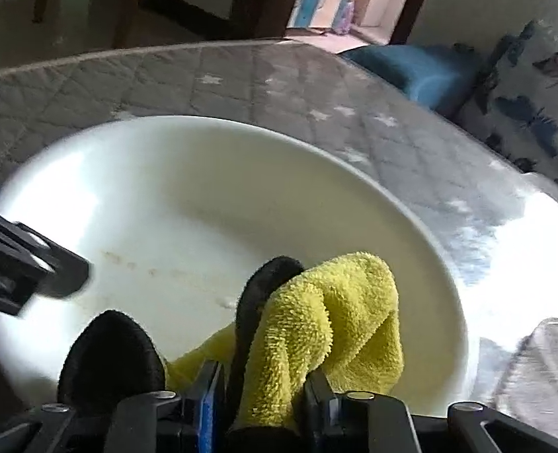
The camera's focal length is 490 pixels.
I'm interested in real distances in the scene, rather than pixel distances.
Question: Distance from the spot at 44,328 to the spot at 168,37?
Answer: Approximately 2468 mm

Question: Along the viewing direction, how far away is the spot at 168,37?
Answer: Approximately 2382 mm

Question: How far is the spot at 172,15 from me, looking through this camera?
Answer: Approximately 2617 mm

Question: camera-to-spot at 126,249 minus camera-to-spot at 288,429?
Answer: Approximately 141 mm

